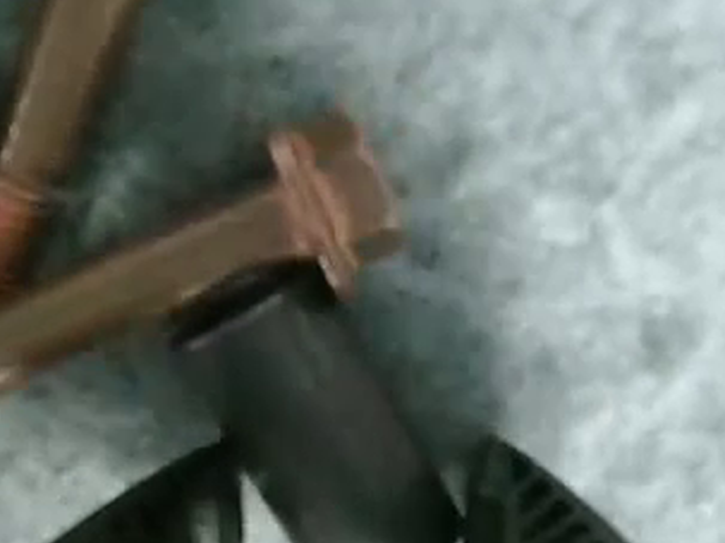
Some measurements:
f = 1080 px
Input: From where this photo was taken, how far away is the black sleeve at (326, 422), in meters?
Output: 0.107
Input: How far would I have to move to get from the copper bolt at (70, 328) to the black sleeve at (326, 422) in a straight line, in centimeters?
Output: 2.7
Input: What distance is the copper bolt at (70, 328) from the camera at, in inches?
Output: 4.2
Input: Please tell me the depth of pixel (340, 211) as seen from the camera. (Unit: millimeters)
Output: 105
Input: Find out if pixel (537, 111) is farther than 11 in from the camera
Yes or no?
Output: No
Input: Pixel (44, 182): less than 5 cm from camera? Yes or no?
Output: No
